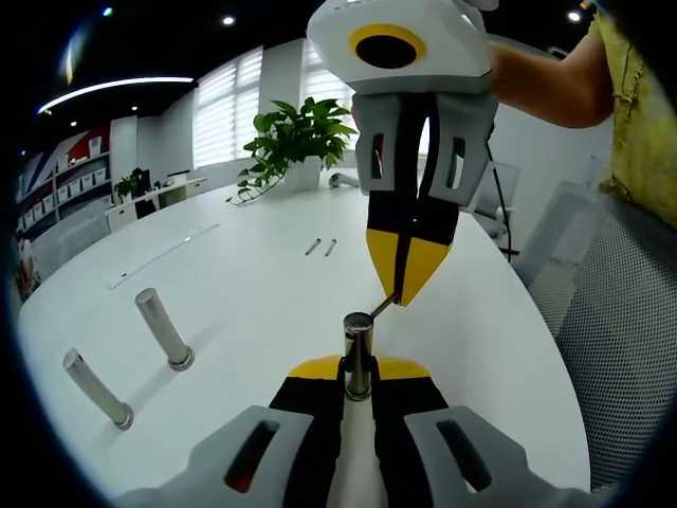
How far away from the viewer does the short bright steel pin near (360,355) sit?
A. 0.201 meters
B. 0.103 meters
B
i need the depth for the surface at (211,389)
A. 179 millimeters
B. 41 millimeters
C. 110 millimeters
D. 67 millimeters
C
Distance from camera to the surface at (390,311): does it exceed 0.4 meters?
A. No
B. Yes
A
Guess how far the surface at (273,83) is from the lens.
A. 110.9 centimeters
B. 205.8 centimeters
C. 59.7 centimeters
B
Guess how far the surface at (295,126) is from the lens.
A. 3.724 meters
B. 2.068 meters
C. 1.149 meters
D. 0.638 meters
D
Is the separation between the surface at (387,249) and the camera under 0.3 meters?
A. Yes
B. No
A
